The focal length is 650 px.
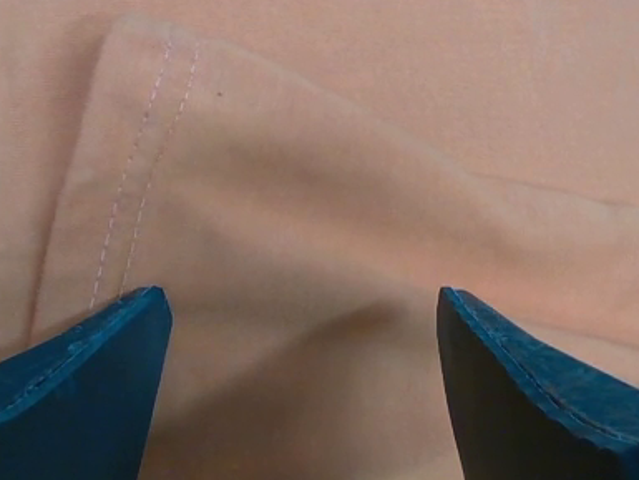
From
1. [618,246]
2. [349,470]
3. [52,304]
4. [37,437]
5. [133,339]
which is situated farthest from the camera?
[618,246]

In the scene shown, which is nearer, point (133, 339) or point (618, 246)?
point (133, 339)

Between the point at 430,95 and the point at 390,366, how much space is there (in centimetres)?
7.8

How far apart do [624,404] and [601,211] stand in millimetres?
139

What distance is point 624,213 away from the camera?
0.209 m

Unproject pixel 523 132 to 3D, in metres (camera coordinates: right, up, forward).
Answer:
(0.063, 0.033, 0.198)

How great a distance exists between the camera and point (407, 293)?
0.177 m

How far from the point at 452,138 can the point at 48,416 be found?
0.136 m

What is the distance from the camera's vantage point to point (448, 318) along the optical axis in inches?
5.33

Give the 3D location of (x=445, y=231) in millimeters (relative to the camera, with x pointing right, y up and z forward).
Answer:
(35, 2, 182)

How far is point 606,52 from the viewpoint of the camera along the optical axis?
8.42 inches

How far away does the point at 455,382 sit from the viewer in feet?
0.428

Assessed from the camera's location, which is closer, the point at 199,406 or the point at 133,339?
the point at 133,339

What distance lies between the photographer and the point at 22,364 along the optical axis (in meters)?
0.099

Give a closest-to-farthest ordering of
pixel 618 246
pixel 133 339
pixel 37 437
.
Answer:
pixel 37 437
pixel 133 339
pixel 618 246

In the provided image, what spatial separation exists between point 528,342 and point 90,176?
10.4 centimetres

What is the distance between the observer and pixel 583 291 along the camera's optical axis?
20.0 cm

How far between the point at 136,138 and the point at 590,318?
144 millimetres

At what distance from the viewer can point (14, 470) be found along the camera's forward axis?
0.259ft

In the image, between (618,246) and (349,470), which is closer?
(349,470)

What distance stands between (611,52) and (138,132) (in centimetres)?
15.8

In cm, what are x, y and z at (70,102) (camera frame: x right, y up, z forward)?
(-5.9, 3.2, 15.2)

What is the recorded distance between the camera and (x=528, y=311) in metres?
0.193
